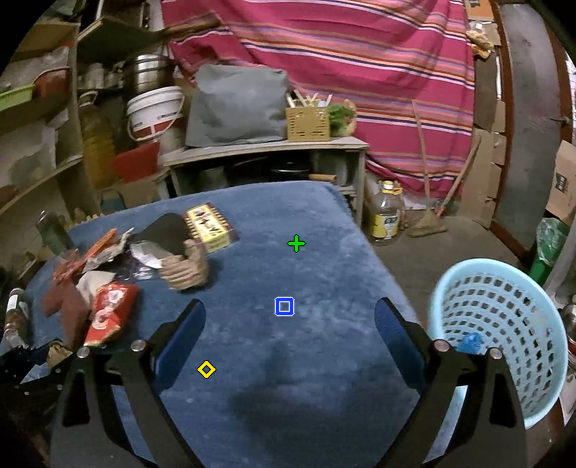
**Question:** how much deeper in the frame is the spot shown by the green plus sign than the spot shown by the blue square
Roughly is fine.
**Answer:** 0.08 m

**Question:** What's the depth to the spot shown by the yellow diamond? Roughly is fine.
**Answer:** 0.15 m

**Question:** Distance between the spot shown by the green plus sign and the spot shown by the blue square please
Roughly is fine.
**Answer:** 0.10 m

